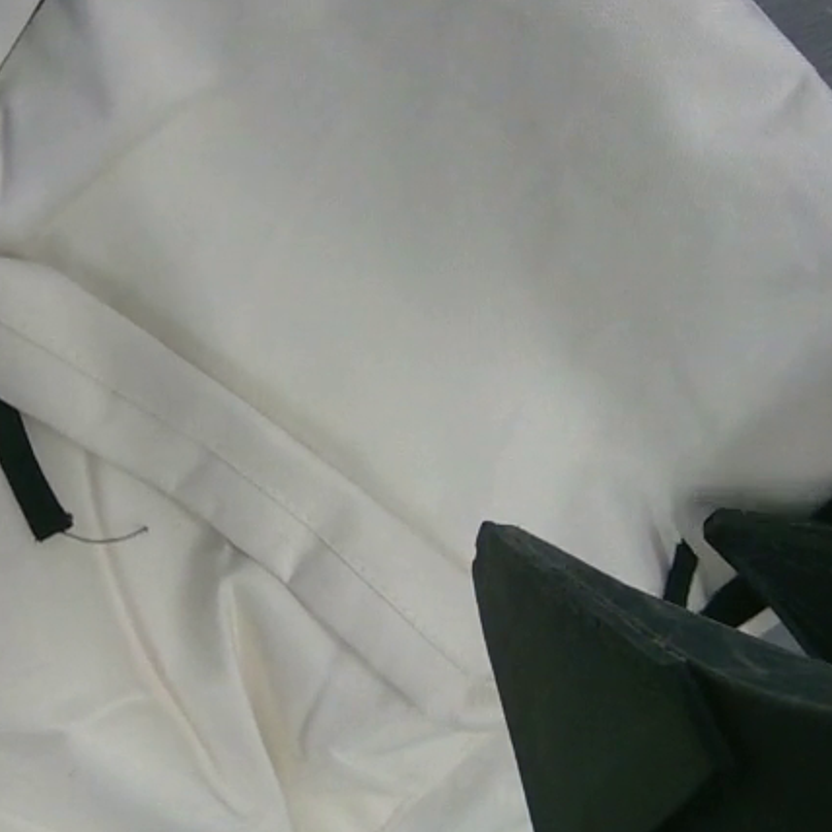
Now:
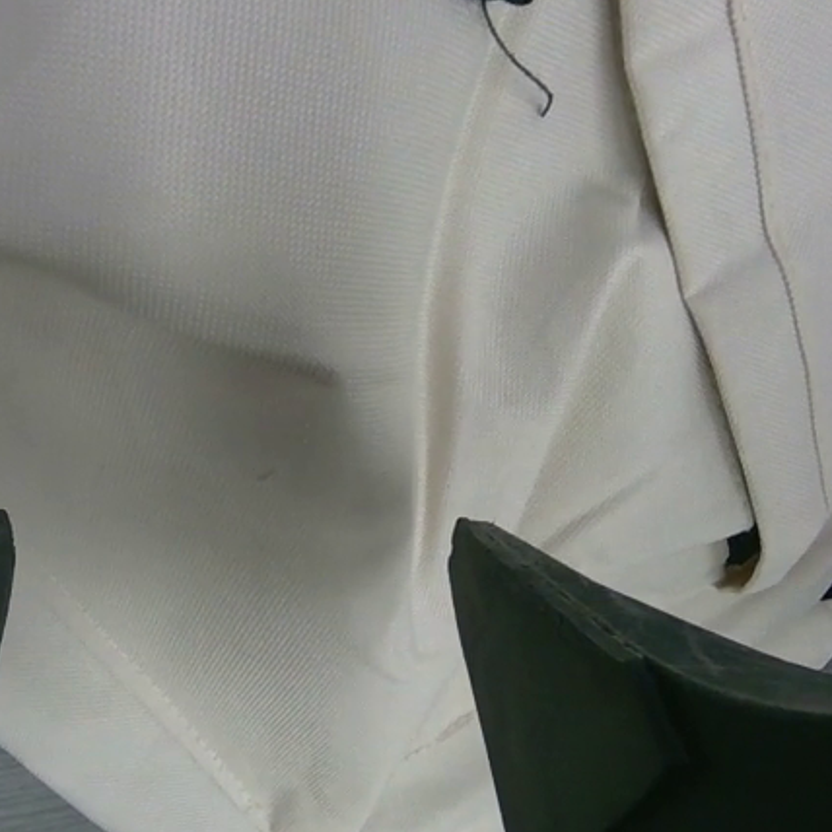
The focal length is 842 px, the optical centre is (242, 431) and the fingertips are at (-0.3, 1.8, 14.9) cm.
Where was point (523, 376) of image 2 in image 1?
[205, 661]
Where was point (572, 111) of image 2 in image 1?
[164, 519]
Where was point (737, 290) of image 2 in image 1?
[314, 572]
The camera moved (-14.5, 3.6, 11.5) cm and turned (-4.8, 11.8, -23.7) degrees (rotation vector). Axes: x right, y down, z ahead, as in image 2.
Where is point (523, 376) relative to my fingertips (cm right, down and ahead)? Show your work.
In image 1: (205, 661)
Lens distortion: small
Corrected for the turn = (205, 661) rotated by (4.8, -11.8, 23.7) degrees = (-44, 525)
Disparity in x = -44 - 523 = -567 px
Pixels from centre = -44 - 242 = -286 px
Depth = (focal length * move right - pixels from centre * move ahead) / disparity = (842 * (-14.5) - (-286) * 11.5) / (-567) = (-12209 - (-3289)) / (-567) = -8920 / (-567) = 15.7 cm
Right of the camera = (x - centre x) * depth / focal length = (523 - 242) * 15.7 / 842 = 5.2 cm
Down from the camera = (y - centre y) * depth / focal length = (376 - 431) * 15.7 / 842 = -1.0 cm
From the fingertips = (right, down, depth) - fingertips = (5.2, -1.0, 15.7) - (-0.3, 1.8, 14.9) = (5.5, -2.8, 0.8) cm
Between the fingers? no
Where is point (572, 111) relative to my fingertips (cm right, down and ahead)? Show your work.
In image 1: (164, 519)
Lens distortion: small
Corrected for the turn = (164, 519) rotated by (4.8, -11.8, 23.7) degrees = (-27, 375)
Disparity in x = -27 - 572 = -599 px
Pixels from centre = -27 - 242 = -269 px
Depth = (focal length * move right - pixels from centre * move ahead) / disparity = (842 * (-14.5) - (-269) * 11.5) / (-599) = (-12209 - (-3093.5)) / (-599) = -9115.5 / (-599) = 15.2 cm
Right of the camera = (x - centre x) * depth / focal length = (572 - 242) * 15.2 / 842 = 6.0 cm
Down from the camera = (y - centre y) * depth / focal length = (111 - 431) * 15.2 / 842 = -5.8 cm
From the fingertips = (right, down, depth) - fingertips = (6.0, -5.8, 15.2) - (-0.3, 1.8, 14.9) = (6.3, -7.6, 0.3) cm
Between the fingers? no
